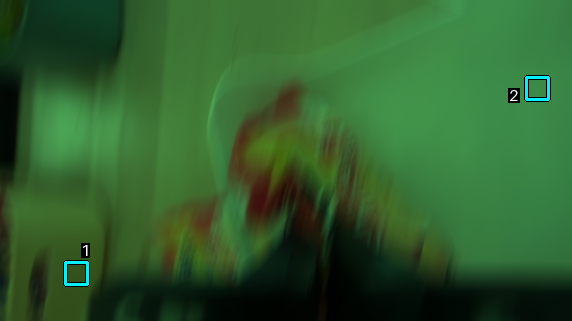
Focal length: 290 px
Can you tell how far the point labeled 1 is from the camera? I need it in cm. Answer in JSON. {"estimate_cm": 24.5}
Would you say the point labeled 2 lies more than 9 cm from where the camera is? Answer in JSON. {"estimate": true}
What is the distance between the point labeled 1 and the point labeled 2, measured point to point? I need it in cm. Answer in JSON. {"estimate_cm": 35.3}
